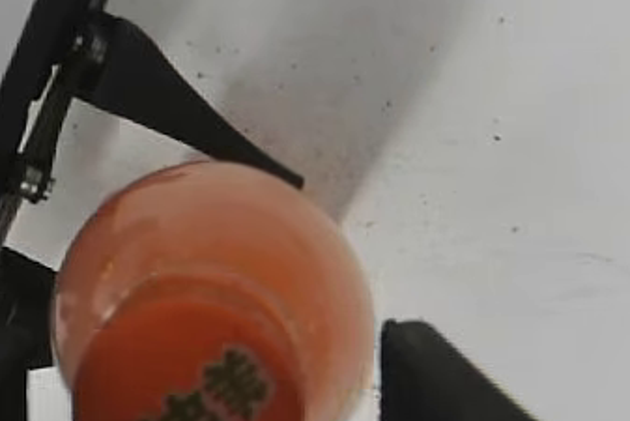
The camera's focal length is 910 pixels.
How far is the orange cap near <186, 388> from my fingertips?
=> 1.0 cm.
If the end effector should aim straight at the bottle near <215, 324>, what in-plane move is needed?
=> 0.1 cm right, 1.3 cm up.
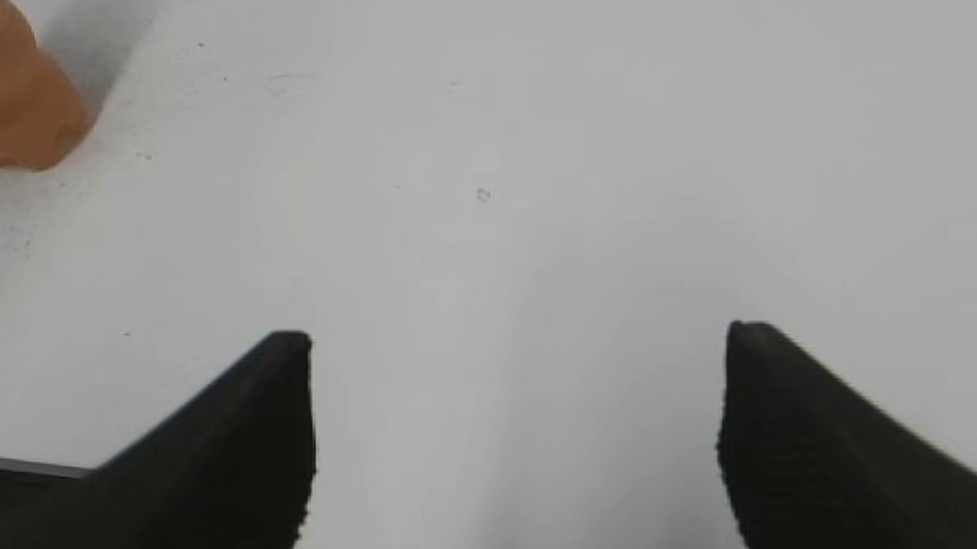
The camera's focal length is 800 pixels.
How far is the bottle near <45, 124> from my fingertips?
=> 37.6 cm.
